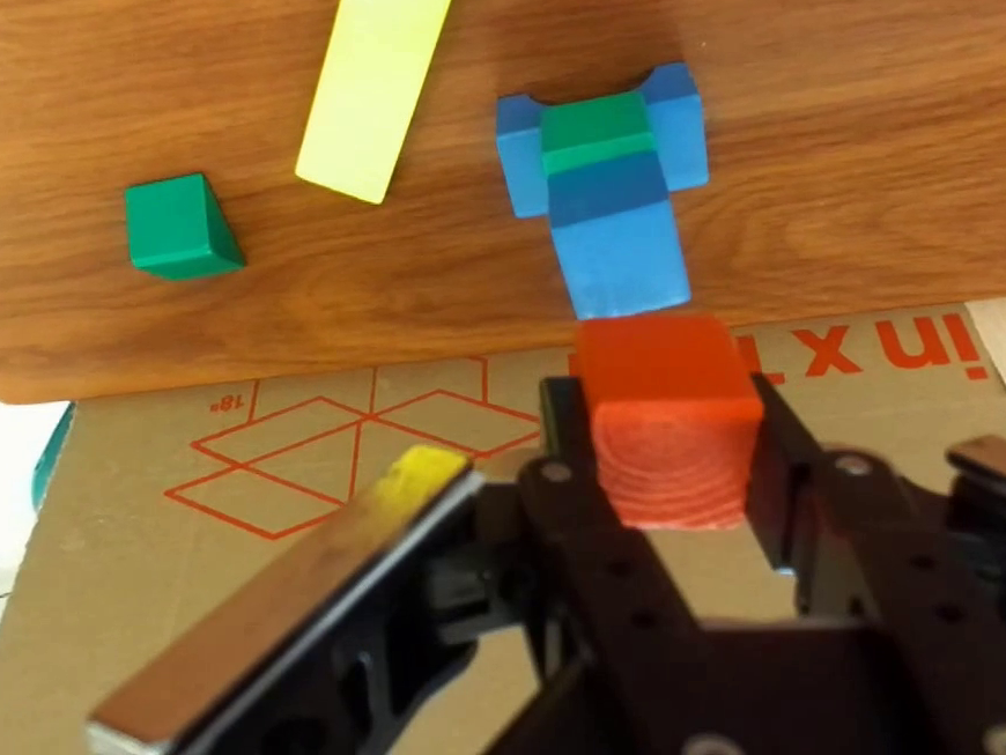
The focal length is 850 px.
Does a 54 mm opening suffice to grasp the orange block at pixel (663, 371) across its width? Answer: yes
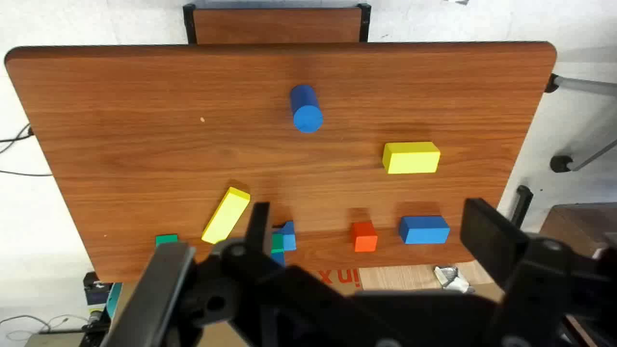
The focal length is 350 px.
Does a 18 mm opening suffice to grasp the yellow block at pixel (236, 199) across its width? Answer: no
